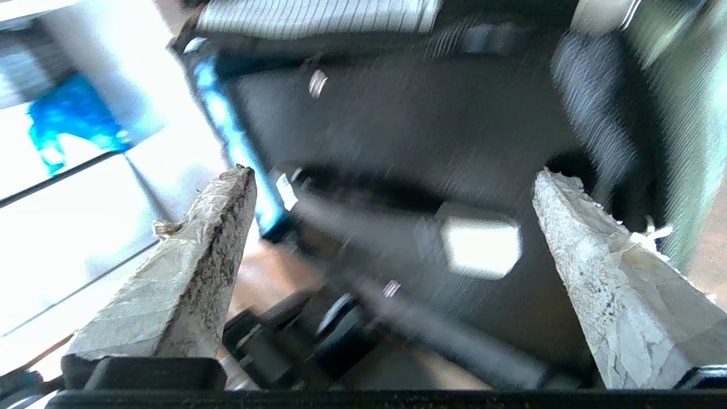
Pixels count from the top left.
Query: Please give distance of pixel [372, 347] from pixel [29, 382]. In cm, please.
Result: About 58.5 centimeters
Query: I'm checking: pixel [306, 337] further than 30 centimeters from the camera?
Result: Yep
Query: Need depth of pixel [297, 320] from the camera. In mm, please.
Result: About 644 millimeters
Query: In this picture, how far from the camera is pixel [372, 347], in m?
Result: About 0.653 meters
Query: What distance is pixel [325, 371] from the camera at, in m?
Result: About 0.576 meters
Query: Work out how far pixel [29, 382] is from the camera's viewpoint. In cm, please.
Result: About 61.6 centimeters
